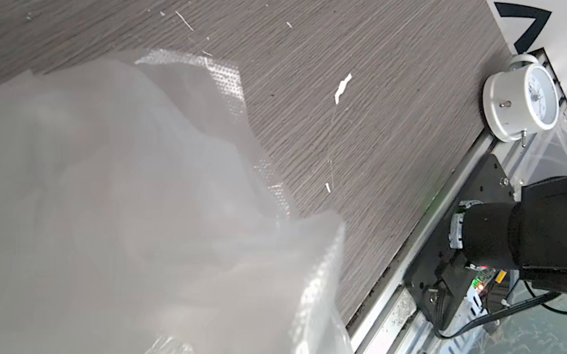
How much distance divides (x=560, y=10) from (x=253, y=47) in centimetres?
46.3

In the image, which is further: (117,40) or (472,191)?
(472,191)

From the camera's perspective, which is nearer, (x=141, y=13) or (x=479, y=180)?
(x=141, y=13)

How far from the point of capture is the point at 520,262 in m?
0.346

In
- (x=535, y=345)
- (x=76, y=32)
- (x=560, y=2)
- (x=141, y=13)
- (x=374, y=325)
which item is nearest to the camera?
(x=76, y=32)

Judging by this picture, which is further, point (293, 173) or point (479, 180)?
point (479, 180)

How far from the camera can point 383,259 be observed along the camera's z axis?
14.44 inches

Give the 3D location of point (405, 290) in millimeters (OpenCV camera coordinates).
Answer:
(118, 104, 375)

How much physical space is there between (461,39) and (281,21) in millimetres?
257

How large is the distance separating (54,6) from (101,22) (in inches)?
1.08

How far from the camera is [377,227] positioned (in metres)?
0.368

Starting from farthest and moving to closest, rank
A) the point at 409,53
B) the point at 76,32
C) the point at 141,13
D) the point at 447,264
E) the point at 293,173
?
1. the point at 409,53
2. the point at 447,264
3. the point at 293,173
4. the point at 141,13
5. the point at 76,32

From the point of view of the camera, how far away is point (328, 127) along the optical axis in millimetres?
349

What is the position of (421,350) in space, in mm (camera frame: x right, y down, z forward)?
(135, 159, 376)

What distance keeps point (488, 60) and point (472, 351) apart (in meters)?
0.332

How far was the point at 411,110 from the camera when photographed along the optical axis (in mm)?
410

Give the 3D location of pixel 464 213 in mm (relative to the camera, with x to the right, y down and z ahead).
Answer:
(191, 37, 408)

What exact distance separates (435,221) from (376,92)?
0.461ft

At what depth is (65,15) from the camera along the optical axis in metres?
0.249

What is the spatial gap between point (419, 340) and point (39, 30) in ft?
1.282

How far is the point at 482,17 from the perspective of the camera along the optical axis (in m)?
0.501

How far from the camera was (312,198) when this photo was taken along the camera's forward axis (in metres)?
0.332

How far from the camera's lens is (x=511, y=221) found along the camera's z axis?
1.184 feet
